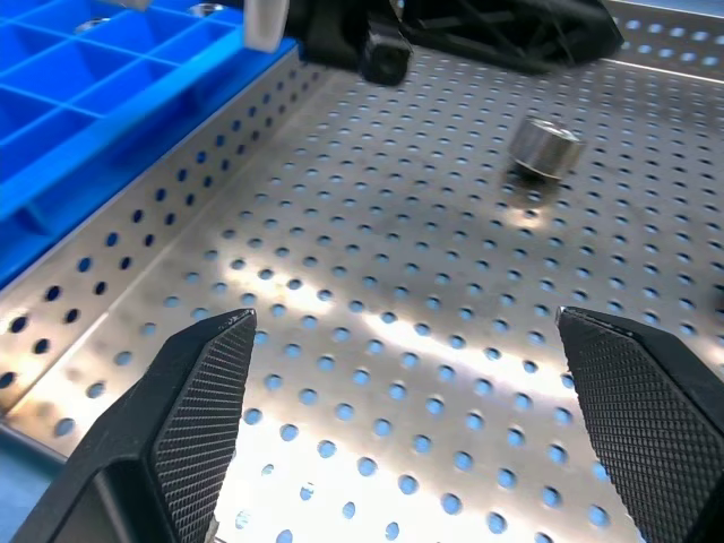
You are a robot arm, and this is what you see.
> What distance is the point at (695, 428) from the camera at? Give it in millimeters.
62 millimeters.
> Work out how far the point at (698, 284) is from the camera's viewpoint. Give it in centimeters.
23.4 centimeters.
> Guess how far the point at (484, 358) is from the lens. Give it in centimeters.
20.0 centimeters.
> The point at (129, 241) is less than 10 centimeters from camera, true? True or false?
False.
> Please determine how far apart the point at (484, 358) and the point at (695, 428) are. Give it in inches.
5.5 inches.
